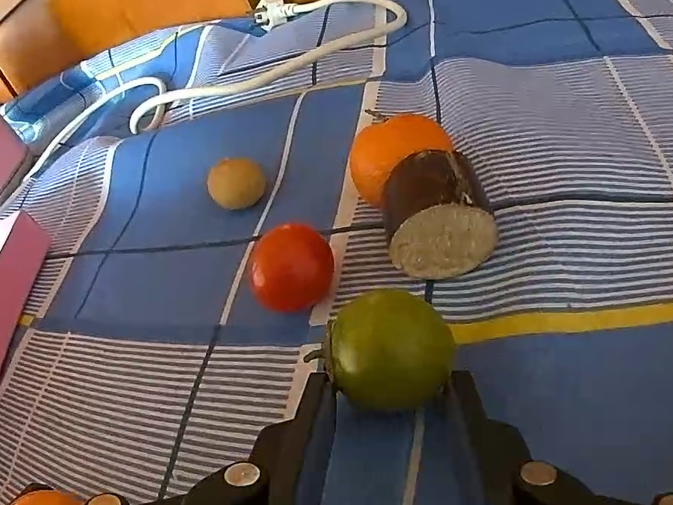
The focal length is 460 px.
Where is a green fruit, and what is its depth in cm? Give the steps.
Pixel: (387, 349)
Opposite edges: (344, 307), (433, 395)
Size in the image = √((433 - 344)² + (395 - 307)²) = 125 px
Actual size ≈ 3.2 cm
Depth = focal length · actual size / size in the image = 460 · 3.2 / 125 = 11.8 cm
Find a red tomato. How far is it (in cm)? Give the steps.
Pixel: (291, 268)
Opposite edges: (291, 223), (291, 311)
Size in the image = 311 - 223 = 88 px
Actual size ≈ 3.0 cm
Depth = focal length · actual size / size in the image = 460 · 3.0 / 88 = 15.7 cm
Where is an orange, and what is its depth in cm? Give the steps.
Pixel: (404, 135)
Opposite edges: (353, 181), (432, 119)
Size in the image = √((432 - 353)² + (181 - 119)²) = 100 px
Actual size ≈ 3.7 cm
Depth = focal length · actual size / size in the image = 460 · 3.7 / 100 = 17.0 cm
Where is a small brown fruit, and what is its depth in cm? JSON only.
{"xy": [237, 183], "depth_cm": 20.0}
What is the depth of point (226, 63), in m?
0.325
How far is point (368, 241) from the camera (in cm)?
17.3
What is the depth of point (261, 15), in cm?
36.6
